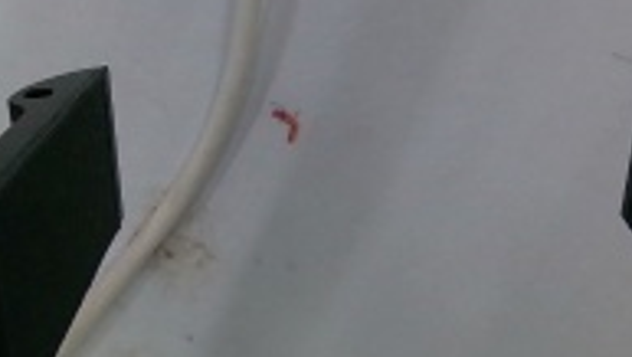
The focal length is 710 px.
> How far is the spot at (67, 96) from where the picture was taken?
~9.6 centimeters
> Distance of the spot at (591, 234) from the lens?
~22.1 centimeters
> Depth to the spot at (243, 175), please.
~22.1 centimeters
